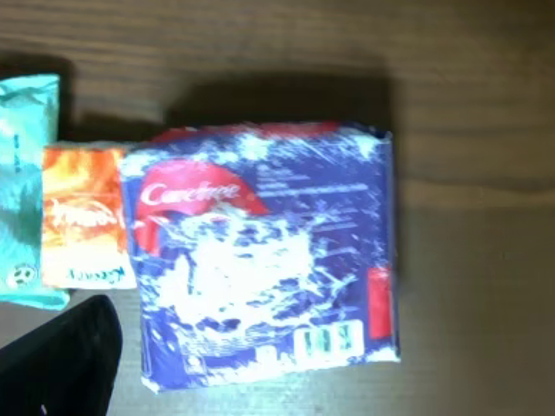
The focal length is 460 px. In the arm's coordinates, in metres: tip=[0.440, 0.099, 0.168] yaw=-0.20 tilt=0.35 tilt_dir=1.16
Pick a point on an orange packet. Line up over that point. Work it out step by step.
Orange packet: at (83, 228)
Spot straight below the gripper: (321, 214)
Error right in the image ~ -0.116 m
Error up in the image ~ -0.011 m
Image right, in the arm's axes = (cos(yaw), sin(yaw)) = (cos(-0.20), sin(-0.20)) = (0.980, -0.199)
Image up, in the arm's axes = (-sin(yaw), cos(yaw)) = (0.199, 0.980)
Move = error right * image right + error up * image up = -0.116 * (0.980, -0.199) + (-0.011) * (0.199, 0.980) = (-0.116, 0.012) m
Goal = tip + move = (0.440, 0.099) + (-0.116, 0.012) = (0.324, 0.111) m
Length of the move = sqrt((-0.116)**2 + 0.012**2) = 0.117 m
Lined up before the move (within 0.02 m)? 0.117 >= 0.02, so no
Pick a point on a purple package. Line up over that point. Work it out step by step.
Purple package: at (257, 208)
Spot straight below the gripper: (321, 214)
Error right in the image ~ -0.028 m
Error up in the image ~ 0.003 m
Image right, in the arm's axes = (cos(yaw), sin(yaw)) = (cos(-0.20), sin(-0.20)) = (0.980, -0.199)
Image up, in the arm's axes = (-sin(yaw), cos(yaw)) = (0.199, 0.980)
Move = error right * image right + error up * image up = -0.028 * (0.980, -0.199) + 0.003 * (0.199, 0.980) = (-0.027, 0.009) m
Goal = tip + move = (0.440, 0.099) + (-0.027, 0.009) = (0.413, 0.108) m
Length of the move = sqrt((-0.027)**2 + 0.009**2) = 0.028 m
Lined up before the move (within 0.02 m)? 0.028 >= 0.02, so no
